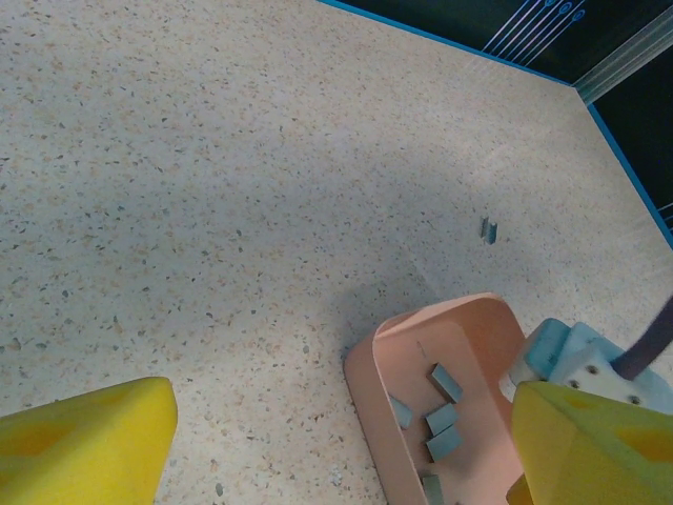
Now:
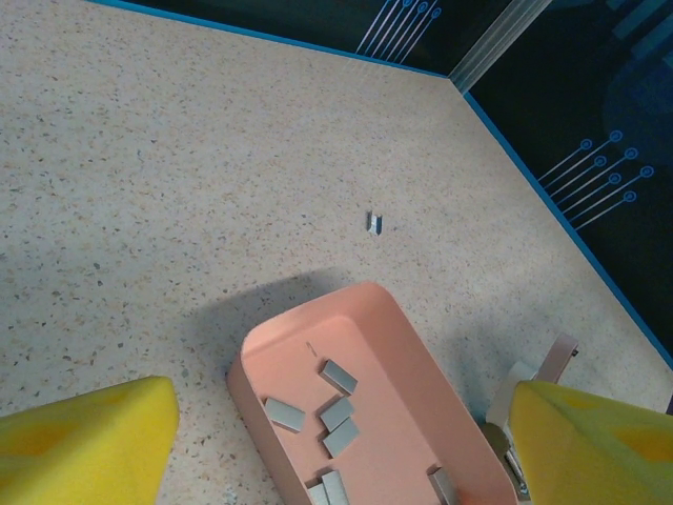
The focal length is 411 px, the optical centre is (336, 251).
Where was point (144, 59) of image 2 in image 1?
[291, 38]
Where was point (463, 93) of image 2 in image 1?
[587, 104]
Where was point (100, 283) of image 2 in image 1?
[240, 250]
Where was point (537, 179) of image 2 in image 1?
[658, 209]
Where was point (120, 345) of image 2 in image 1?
[253, 312]
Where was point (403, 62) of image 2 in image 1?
[529, 65]
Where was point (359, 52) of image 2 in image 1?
[486, 50]
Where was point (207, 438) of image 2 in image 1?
[320, 416]
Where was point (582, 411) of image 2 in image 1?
on the gripper
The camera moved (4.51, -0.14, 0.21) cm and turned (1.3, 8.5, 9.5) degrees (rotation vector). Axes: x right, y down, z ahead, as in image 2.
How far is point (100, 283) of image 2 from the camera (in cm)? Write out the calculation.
In image 1: (240, 250)
Lens distortion: small
With the camera's turn undone = (240, 250) rotated by (-1.3, -8.5, -9.5) degrees = (175, 281)
Disparity in x = 175 - 100 = 75 px
Pixels from centre = 175 - 336 = -161 px
Depth = (focal length × move right - pixels from centre × move ahead) / disparity = (411 × 4.51 - (-161) × 0.21) / 75 = (1853.61 - (-33.81)) / 75 = 1887.42 / 75 = 25.2 cm
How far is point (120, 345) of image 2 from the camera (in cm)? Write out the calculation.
In image 1: (253, 312)
Lens distortion: small
With the camera's turn undone = (253, 312) rotated by (-1.3, -8.5, -9.5) degrees = (200, 343)
Disparity in x = 200 - 120 = 80 px
Pixels from centre = 200 - 336 = -136 px
Depth = (focal length × move right - pixels from centre × move ahead) / disparity = (411 × 4.51 - (-136) × 0.21) / 80 = (1853.61 - (-28.56)) / 80 = 1882.17 / 80 = 23.5 cm
